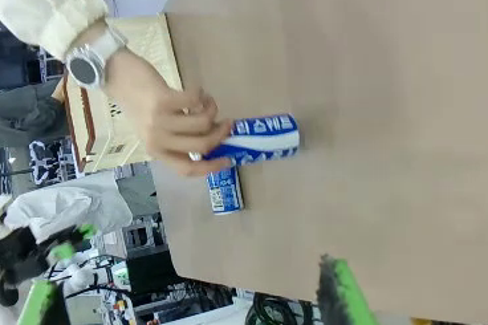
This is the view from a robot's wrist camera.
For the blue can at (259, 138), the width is 5 cm.
